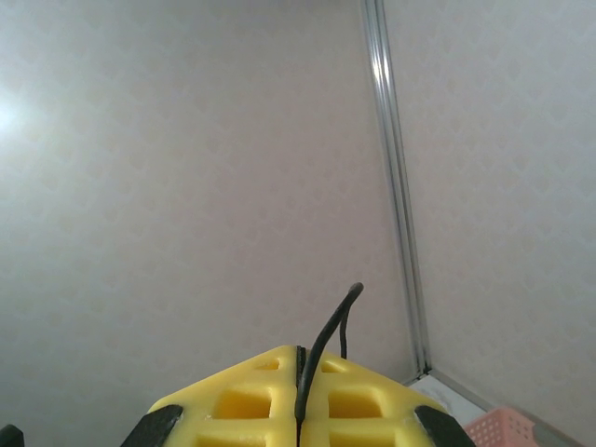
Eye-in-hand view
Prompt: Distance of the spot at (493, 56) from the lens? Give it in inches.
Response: 22.8

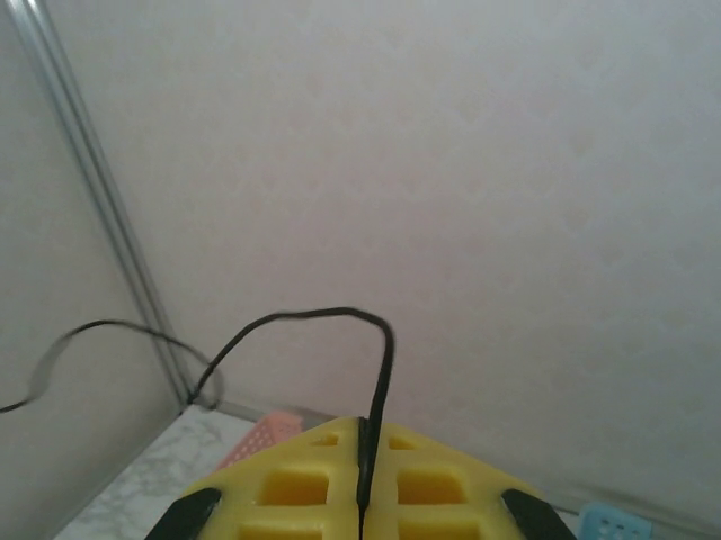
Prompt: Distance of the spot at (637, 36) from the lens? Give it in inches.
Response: 13.1

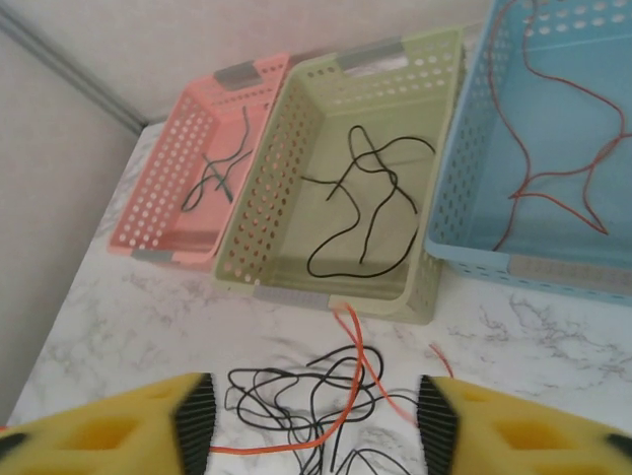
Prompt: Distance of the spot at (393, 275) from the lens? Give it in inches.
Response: 15.2

